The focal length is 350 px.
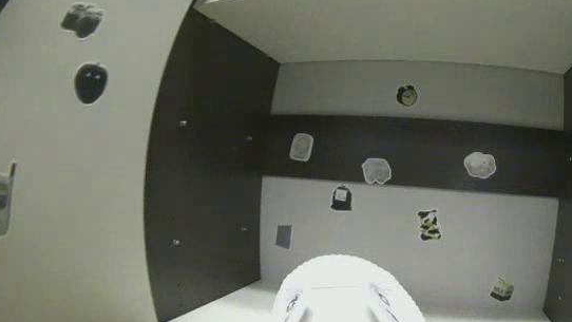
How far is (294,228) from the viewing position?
22.50 inches

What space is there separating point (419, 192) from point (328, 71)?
281mm

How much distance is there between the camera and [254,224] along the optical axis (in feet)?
1.937

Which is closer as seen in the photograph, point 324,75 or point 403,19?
point 403,19

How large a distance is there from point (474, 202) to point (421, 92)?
0.701ft

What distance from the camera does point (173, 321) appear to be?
39.6 cm

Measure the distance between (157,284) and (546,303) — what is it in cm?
56.3

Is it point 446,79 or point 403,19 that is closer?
point 403,19

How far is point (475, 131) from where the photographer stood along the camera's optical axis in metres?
0.447

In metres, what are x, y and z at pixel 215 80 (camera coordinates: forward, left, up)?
(0.469, 0.109, 0.127)

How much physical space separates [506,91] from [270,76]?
39.6 cm

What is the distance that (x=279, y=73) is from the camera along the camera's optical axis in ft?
2.008

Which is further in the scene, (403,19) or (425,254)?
(425,254)

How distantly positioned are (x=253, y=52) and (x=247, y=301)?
1.442 ft

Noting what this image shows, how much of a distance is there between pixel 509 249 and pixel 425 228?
138mm

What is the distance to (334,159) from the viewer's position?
1.795 feet

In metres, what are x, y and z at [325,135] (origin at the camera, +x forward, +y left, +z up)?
(0.558, -0.064, 0.047)

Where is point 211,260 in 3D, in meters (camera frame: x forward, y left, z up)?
(0.489, 0.123, -0.159)

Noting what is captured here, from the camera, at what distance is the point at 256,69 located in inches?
21.78

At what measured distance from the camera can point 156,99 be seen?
1.217ft

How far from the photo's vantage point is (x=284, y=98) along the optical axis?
0.602 meters
